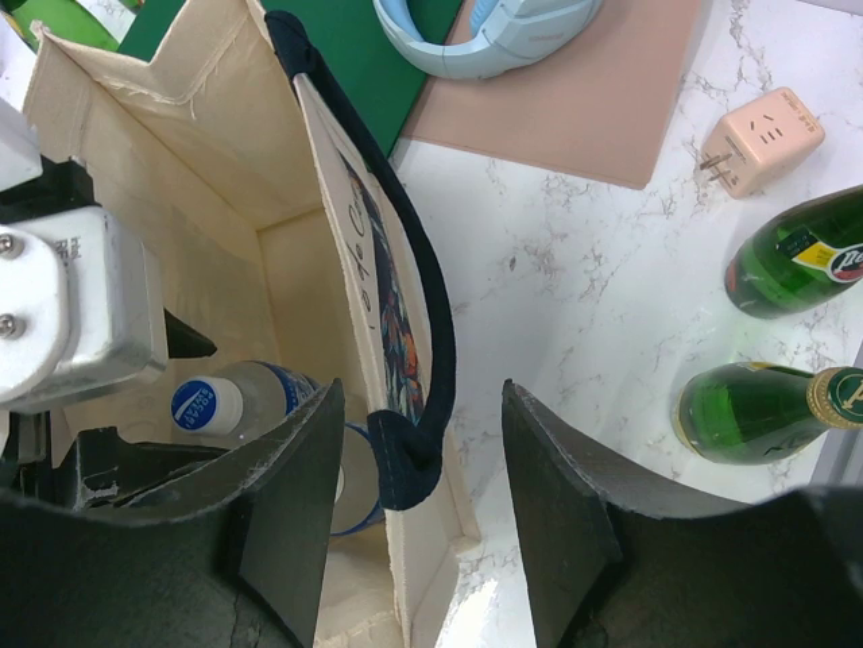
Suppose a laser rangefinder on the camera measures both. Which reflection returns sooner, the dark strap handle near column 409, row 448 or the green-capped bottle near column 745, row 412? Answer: The dark strap handle
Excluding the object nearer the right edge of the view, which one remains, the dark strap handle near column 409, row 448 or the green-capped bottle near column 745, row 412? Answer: The dark strap handle
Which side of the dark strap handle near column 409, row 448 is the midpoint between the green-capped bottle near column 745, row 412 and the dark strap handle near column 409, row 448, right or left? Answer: Right
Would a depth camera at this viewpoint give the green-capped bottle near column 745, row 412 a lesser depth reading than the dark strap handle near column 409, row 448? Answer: No
